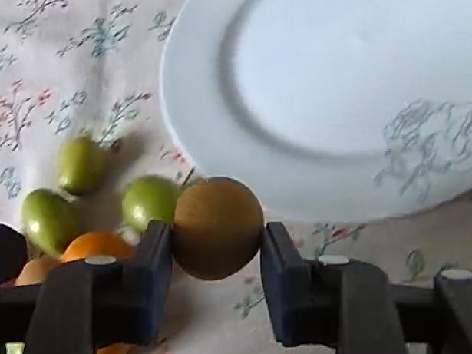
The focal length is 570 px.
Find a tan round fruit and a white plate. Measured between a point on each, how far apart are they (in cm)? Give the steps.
Tan round fruit: at (218, 213), depth: about 14.2 cm
White plate: at (367, 61), depth: about 26.8 cm
Offset across the image: about 8.7 cm
Depth offset = 26.8 - 14.2 = 12.6 cm
Total distance = sqrt(offset across the image^2 + depth offset^2) = sqrt(8.7^2 + 12.6^2) = 15.3 cm
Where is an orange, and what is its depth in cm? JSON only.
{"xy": [103, 241], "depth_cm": 23.3}
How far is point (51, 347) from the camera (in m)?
0.07
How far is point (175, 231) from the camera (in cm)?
14.3
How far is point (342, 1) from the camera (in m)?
0.30
